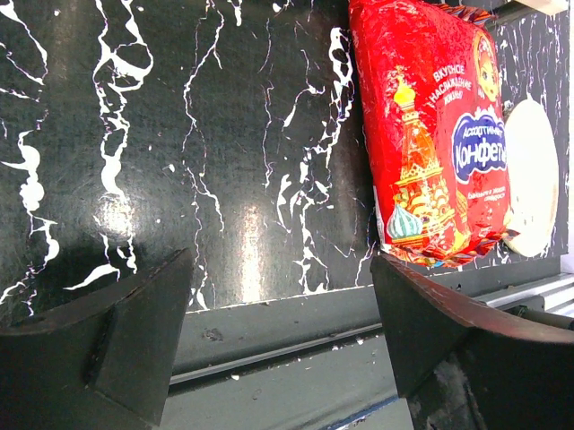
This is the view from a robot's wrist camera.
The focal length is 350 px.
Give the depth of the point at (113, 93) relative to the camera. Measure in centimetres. Approximately 17.3 cm.
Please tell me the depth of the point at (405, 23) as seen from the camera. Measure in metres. Approximately 0.251 m.
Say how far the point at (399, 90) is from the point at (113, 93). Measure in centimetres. Approximately 18.9 cm.
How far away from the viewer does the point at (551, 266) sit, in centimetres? Approximately 59.7 cm.
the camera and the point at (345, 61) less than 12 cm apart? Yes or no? No.
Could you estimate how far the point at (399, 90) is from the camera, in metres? Approximately 0.254 m.
